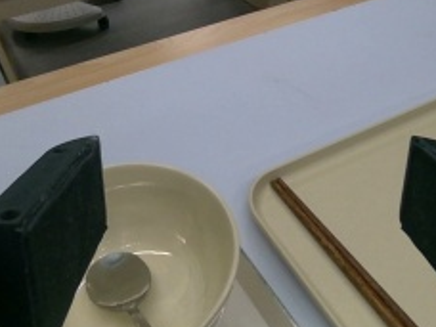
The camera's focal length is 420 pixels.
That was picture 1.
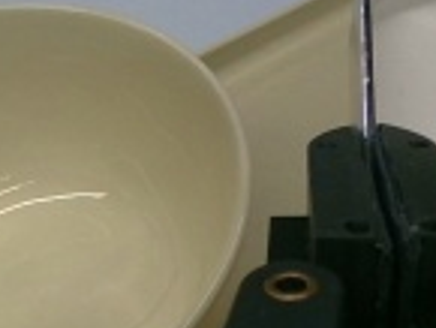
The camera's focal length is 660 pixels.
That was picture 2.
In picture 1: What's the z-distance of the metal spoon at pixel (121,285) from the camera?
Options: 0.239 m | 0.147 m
0.239 m

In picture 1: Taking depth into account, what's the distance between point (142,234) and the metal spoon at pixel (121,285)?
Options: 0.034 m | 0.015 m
0.034 m

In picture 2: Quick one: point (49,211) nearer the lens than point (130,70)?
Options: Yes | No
No

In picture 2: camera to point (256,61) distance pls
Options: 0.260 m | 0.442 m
0.260 m

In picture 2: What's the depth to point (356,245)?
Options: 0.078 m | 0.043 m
0.078 m

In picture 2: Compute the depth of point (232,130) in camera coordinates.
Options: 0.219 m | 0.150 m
0.150 m

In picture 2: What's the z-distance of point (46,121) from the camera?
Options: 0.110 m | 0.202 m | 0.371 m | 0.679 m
0.202 m

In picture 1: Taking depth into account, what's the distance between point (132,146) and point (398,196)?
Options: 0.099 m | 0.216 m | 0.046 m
0.216 m

